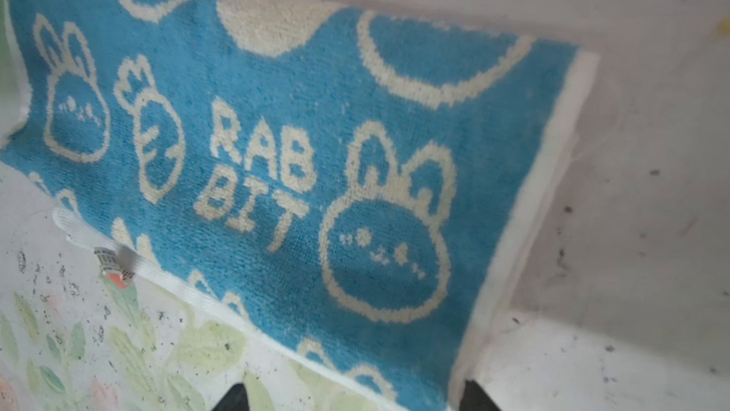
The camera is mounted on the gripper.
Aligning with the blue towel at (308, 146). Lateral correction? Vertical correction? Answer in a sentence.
In the wrist camera view, aligning the jaws with the blue towel takes a move of 1.5 cm left and 5.3 cm up.
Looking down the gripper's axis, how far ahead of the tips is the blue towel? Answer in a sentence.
Measured along the approach axis, the fingertips are short of the blue towel by 5.2 cm.
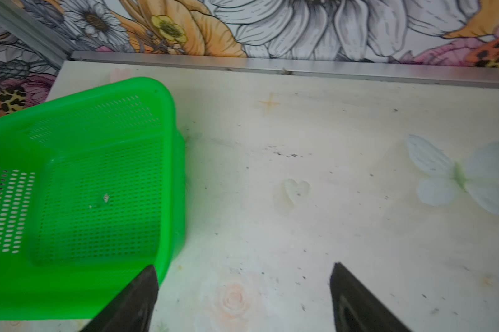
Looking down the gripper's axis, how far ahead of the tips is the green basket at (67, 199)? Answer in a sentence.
Measured along the approach axis, the fingertips are short of the green basket by 25.0 cm.
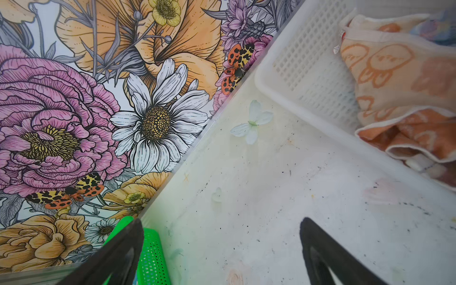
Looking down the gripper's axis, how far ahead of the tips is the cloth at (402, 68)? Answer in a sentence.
Measured along the approach axis, the fingertips are short of the cloth at (402, 68) by 16.8 cm.
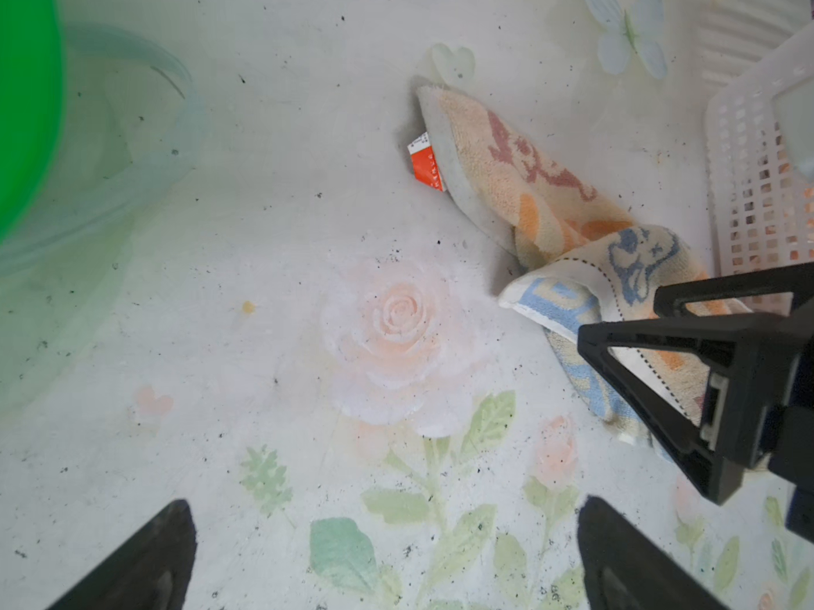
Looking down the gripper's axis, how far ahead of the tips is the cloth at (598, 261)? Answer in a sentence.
Measured along the approach axis, the fingertips are short of the cloth at (598, 261) by 15.3 cm.
